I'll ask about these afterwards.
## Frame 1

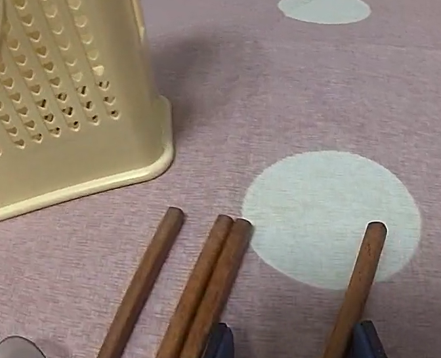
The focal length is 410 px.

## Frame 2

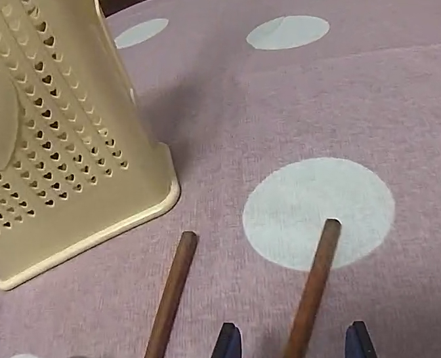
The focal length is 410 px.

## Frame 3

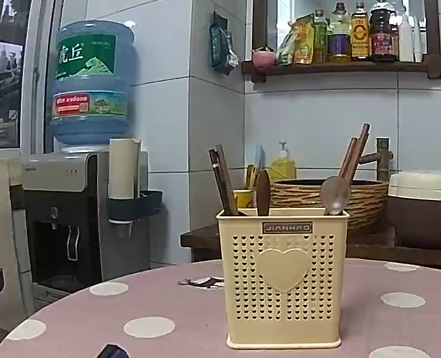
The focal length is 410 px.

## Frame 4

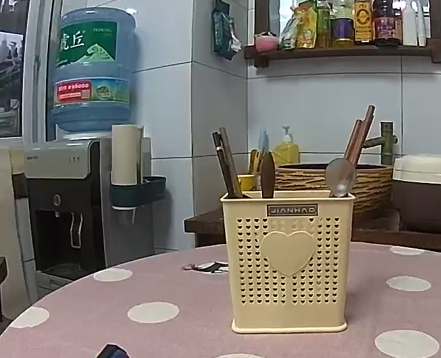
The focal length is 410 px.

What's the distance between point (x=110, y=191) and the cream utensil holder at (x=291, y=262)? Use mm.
807
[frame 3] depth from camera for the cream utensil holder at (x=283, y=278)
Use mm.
422
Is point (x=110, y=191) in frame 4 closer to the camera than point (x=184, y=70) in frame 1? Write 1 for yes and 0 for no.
0
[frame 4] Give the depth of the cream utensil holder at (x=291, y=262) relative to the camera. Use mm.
420
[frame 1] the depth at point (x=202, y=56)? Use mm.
252
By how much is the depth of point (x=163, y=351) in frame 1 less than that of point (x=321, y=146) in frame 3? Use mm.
1333
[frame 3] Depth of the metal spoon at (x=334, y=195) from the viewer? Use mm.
453
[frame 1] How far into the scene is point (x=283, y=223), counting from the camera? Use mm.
154
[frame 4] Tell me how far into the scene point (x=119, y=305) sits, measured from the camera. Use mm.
539
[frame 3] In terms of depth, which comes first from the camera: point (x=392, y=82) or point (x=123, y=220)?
point (x=123, y=220)
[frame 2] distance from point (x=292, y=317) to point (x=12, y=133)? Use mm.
144
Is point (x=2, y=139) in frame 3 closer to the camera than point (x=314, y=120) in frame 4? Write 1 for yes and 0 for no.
1
